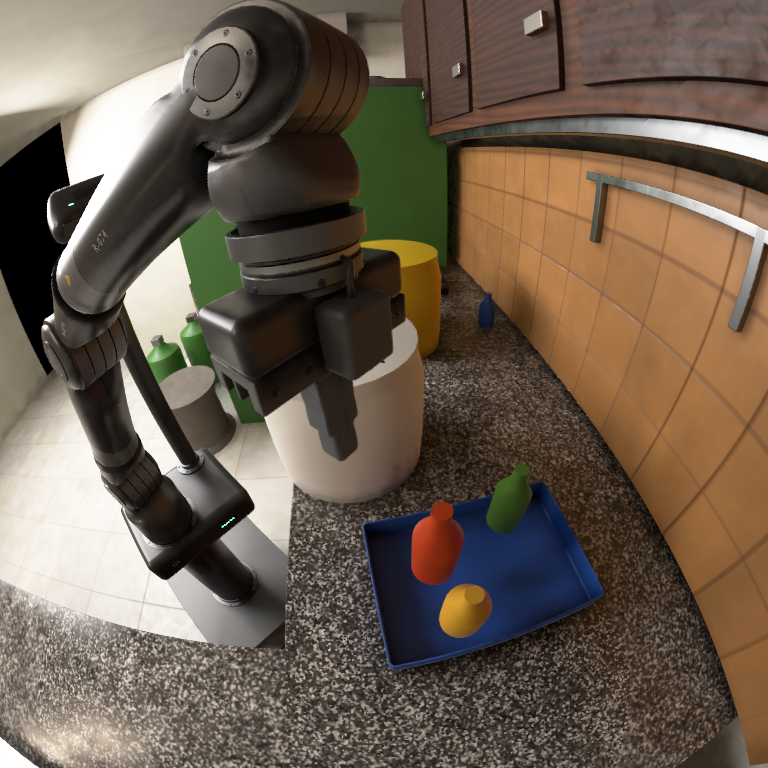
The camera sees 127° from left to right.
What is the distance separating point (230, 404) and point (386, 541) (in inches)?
83.38

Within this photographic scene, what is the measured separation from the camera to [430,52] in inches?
36.66

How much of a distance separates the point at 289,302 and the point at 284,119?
0.077 meters

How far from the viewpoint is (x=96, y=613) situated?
1051 mm

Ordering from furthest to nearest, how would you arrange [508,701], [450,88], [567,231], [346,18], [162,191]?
[346,18] → [450,88] → [567,231] → [508,701] → [162,191]

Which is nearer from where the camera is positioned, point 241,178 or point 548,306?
point 241,178

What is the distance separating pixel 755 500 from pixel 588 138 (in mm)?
915

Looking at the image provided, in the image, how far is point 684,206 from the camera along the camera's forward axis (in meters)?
0.353

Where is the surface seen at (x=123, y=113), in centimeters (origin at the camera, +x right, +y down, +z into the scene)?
(-202.7, -210.5, 153.4)

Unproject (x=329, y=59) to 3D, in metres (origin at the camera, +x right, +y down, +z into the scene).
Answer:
(-0.021, -0.123, 0.088)

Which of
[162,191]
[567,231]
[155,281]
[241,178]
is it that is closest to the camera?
[241,178]

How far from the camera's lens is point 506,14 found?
1.337 feet

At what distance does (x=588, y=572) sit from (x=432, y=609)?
27.4 centimetres

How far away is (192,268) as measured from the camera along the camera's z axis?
153.4cm

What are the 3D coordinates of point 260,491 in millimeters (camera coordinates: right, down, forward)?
(-679, 591, 1754)

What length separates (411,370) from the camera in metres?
0.576

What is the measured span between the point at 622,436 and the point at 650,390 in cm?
14.3

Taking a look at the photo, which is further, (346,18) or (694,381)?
(346,18)

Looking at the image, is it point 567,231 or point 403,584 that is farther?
point 567,231

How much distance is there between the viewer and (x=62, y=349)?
0.868 ft

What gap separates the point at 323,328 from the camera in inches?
6.13

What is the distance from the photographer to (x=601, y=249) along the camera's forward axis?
629 mm

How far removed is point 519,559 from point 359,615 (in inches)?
11.58
